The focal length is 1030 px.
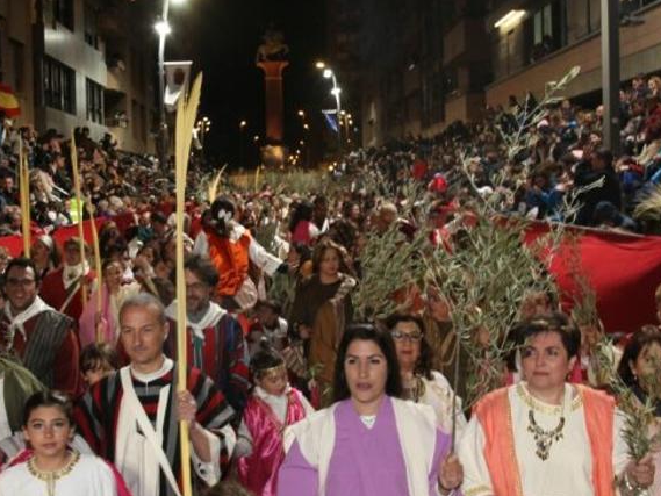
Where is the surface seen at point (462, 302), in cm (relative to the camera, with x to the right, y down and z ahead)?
(64, 27, 508)

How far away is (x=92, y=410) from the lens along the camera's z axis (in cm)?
497

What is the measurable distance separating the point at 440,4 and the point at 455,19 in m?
5.63

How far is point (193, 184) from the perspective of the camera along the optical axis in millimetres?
27570

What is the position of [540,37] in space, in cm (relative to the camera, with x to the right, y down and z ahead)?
(714, -719, 3567)

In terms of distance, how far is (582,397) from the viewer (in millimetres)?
4458

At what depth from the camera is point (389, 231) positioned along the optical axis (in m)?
8.17

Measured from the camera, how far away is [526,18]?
37.6m

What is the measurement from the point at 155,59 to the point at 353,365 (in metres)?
65.2

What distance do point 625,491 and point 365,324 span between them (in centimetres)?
127

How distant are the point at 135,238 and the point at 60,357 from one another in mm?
7723

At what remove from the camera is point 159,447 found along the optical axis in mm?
4694

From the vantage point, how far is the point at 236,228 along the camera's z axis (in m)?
11.3

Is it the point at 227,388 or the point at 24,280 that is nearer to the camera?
the point at 227,388

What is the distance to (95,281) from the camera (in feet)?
28.0

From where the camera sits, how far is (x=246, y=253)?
37.8ft

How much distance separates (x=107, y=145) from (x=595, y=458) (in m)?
33.2

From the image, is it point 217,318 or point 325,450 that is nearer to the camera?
point 325,450

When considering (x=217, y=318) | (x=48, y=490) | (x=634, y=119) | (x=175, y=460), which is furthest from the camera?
(x=634, y=119)

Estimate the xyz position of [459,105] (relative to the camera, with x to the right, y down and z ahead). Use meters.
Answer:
(5.99, -6.70, 48.66)

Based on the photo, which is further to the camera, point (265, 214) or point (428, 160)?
point (428, 160)

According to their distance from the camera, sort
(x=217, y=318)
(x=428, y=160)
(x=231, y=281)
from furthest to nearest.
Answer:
(x=428, y=160) → (x=231, y=281) → (x=217, y=318)

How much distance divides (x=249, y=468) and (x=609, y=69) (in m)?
8.56
